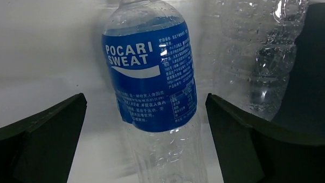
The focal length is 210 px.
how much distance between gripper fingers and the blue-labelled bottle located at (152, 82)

23 millimetres

